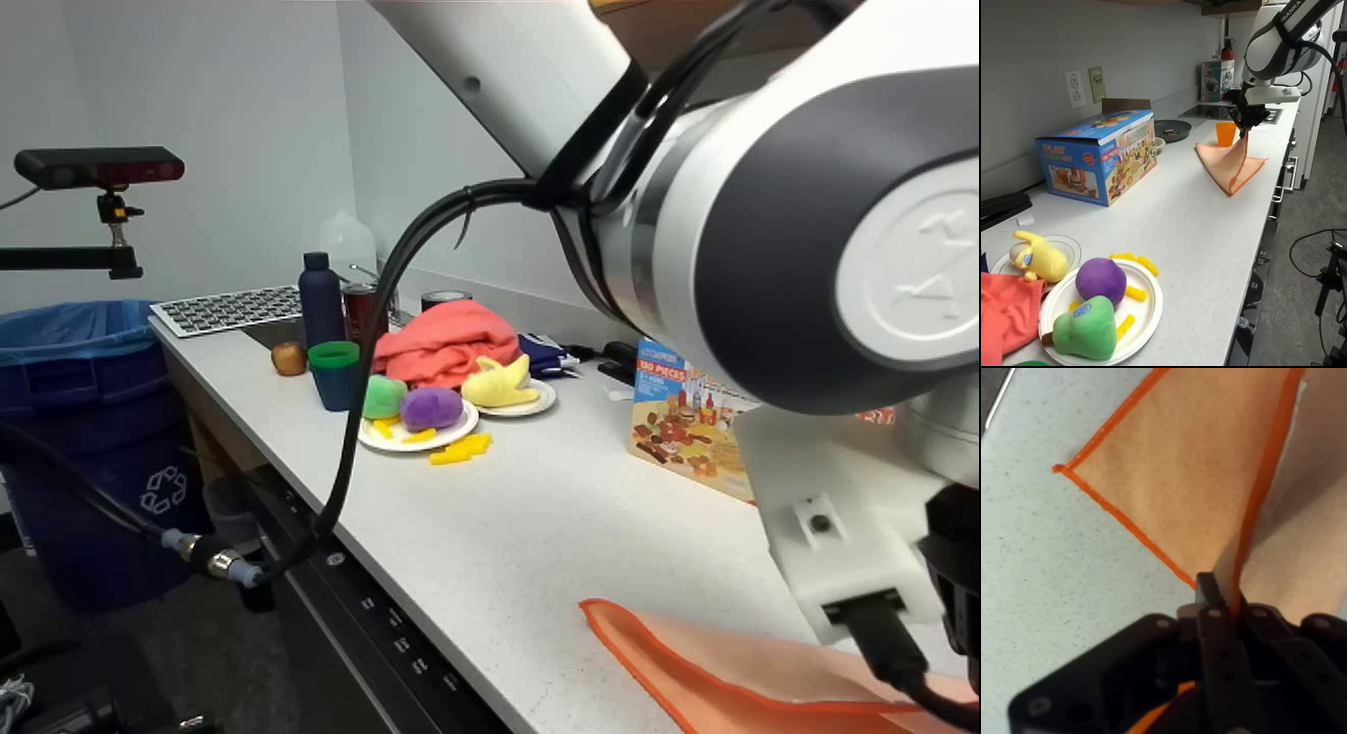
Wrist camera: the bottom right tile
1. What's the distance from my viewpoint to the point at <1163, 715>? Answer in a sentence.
The camera is 3.4 inches from the point at <1163, 715>.
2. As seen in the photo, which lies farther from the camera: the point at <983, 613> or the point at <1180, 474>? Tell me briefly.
Probably the point at <983, 613>.
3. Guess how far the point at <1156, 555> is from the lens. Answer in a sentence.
That's 10.2 inches.
